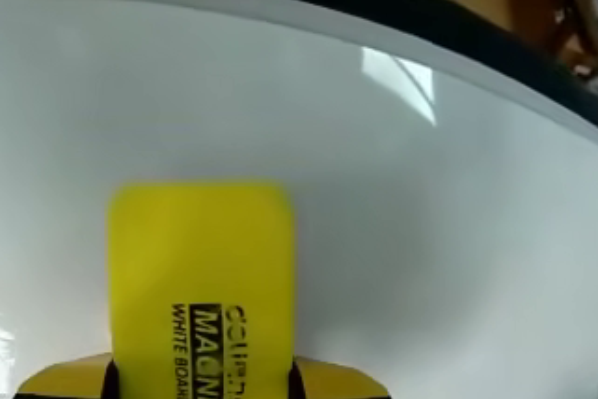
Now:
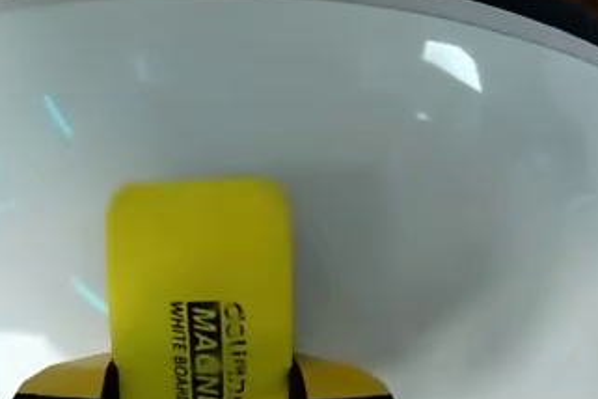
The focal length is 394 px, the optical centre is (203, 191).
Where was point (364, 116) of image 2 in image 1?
[164, 114]
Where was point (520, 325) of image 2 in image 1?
[324, 343]
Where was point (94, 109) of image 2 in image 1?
out of view
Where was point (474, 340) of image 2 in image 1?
hidden
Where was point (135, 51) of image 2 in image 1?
out of view
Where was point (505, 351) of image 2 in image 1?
hidden
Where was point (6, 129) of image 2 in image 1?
out of view
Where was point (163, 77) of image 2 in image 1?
out of view
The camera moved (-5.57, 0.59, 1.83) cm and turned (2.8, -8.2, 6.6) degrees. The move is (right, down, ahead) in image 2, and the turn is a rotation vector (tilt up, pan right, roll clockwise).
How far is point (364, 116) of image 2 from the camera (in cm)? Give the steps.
Same point in image 1: (164, 114)
Lens distortion: too large to triangulate
Depth by eye: about 13.5 cm
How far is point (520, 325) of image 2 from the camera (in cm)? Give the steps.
Same point in image 1: (324, 343)
Lens distortion: too large to triangulate
Depth by eye: about 11.7 cm
